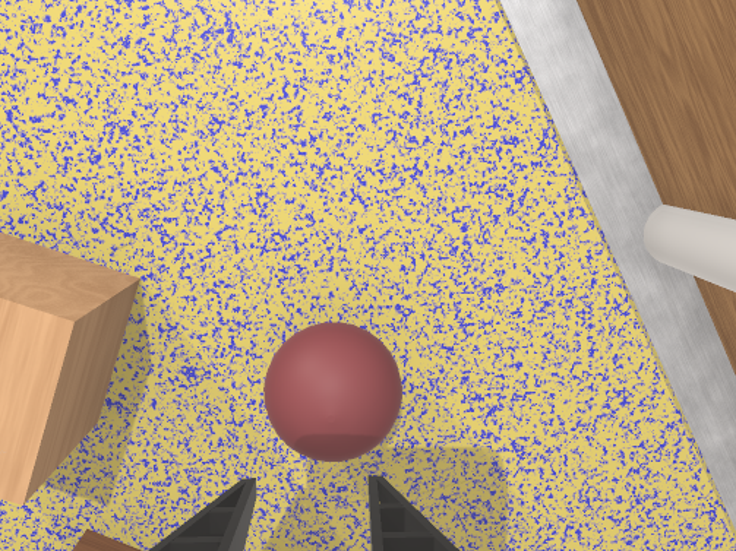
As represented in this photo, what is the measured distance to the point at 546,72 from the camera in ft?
2.894

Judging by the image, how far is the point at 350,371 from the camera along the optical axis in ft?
0.626

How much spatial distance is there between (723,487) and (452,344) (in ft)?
3.180

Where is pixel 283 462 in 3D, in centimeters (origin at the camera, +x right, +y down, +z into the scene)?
(-3.0, 6.6, 23.7)

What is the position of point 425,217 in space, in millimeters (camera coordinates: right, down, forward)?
(19, -19, 221)

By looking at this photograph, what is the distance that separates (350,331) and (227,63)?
9.2cm

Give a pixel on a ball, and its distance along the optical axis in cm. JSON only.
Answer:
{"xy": [332, 392], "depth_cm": 18.8}

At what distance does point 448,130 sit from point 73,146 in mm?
120

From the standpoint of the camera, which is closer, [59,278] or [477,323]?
[59,278]

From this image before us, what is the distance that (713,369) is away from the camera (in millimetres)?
970

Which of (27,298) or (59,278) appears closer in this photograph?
(27,298)

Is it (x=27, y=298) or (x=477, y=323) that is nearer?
(x=27, y=298)

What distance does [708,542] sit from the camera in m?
0.247

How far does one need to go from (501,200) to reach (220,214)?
0.092 meters

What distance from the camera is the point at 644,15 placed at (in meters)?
0.717

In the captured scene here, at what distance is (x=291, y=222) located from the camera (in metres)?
0.220

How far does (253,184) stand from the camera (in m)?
0.217

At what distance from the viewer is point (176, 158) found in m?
0.215
